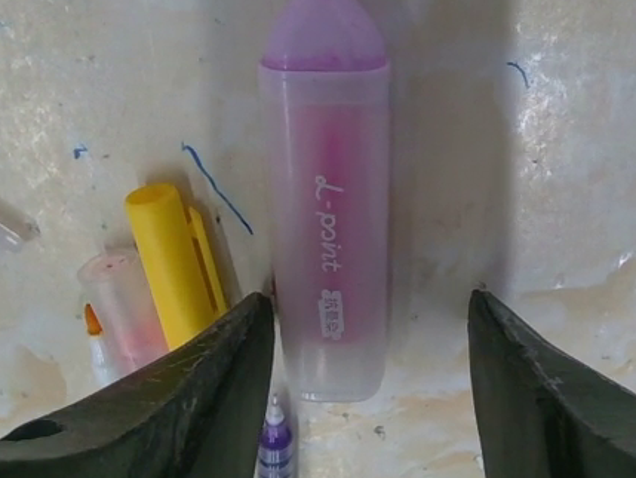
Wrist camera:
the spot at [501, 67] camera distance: 12 cm
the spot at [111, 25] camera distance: 12 cm
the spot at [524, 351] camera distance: 10 cm
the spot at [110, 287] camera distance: 15 cm
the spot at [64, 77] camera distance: 13 cm
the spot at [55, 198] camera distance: 14 cm
